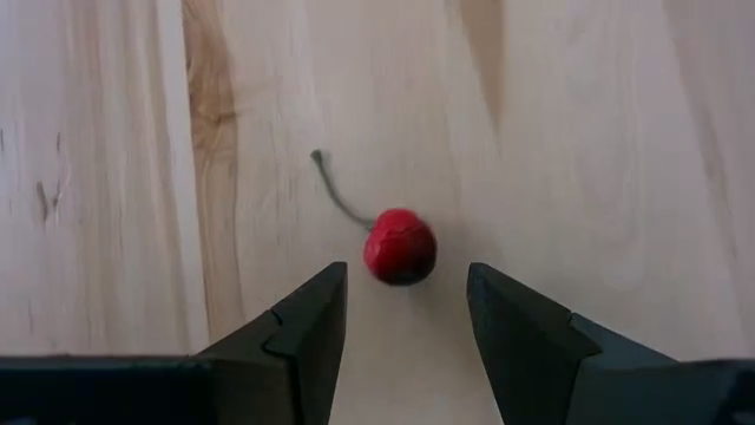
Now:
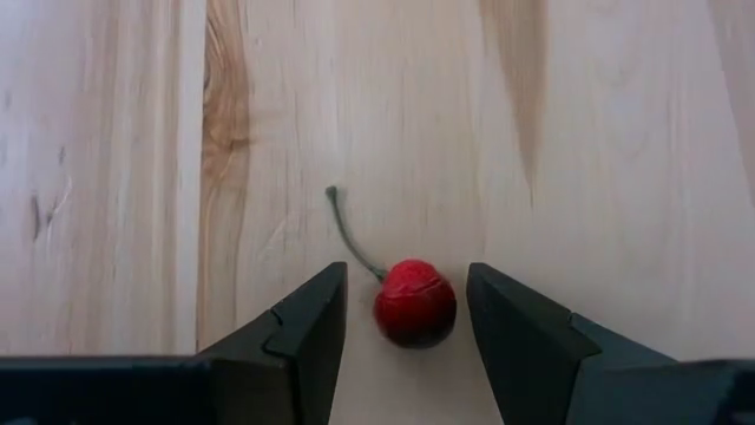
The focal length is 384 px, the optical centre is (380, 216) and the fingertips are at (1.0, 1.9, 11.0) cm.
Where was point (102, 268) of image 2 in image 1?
[110, 241]
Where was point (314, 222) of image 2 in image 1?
[303, 183]
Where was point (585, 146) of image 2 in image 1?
[545, 96]
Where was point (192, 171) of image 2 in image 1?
[185, 147]
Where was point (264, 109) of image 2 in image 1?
[246, 83]
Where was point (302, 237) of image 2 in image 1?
[293, 198]
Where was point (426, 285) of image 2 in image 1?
[408, 228]
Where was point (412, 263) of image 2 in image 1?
[396, 211]
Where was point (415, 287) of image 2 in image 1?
[399, 230]
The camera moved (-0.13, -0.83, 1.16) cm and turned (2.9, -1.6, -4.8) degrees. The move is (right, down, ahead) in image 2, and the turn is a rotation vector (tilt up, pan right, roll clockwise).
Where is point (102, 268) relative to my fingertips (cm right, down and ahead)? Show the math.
Match in image 1: (110, 241)
Lens distortion: small
Without the rotation = (110, 241) rotated by (-2.9, 1.6, 4.8) degrees = (123, 238)
Shift in y = 238 - 268 = -30 px
Pixels from centre = 238 - 216 = 22 px
Depth = (focal length · move down - pixels from centre · move ahead) / shift = (384 · (-0.83) - 22 · 1.16) / (-30) = (-318.72 - 25.52) / (-30) = -344.24 / (-30) = 11.5 cm
Right of the camera ≈ -8.5 cm
Down from the camera ≈ 1.6 cm
From the fingertips = (right, down, depth) - fingertips = (-8.5, 1.6, 11.5) - (1.0, 1.9, 11.0) = (-9.5, -0.3, 0.5) cm
Between the fingers? no
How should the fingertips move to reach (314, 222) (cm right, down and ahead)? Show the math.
Match in image 1: (303, 183)
Lens distortion: small
Without the rotation = (303, 183) rotated by (-2.9, 1.6, 4.8) degrees = (317, 197)
Shift in y = 197 - 222 = -25 px
Pixels from centre = 197 - 216 = -19 px
Depth = (focal length · move down - pixels from centre · move ahead) / shift = (384 · (-0.83) - (-19) · 1.16) / (-25) = (-318.72 - (-22.04)) / (-25) = -296.68 / (-25) = 11.9 cm
Right of the camera = (x - centre x) · depth / focal length = (314 - 380) · 11.9 / 384 = -2.0 cm
Down from the camera = (y - centre y) · depth / focal length = (222 - 216) · 11.9 / 384 = 0.2 cm
From the fingertips = (right, down, depth) - fingertips = (-2.0, 0.2, 11.9) - (1.0, 1.9, 11.0) = (-3.0, -1.7, 0.9) cm
Between the fingers? maybe
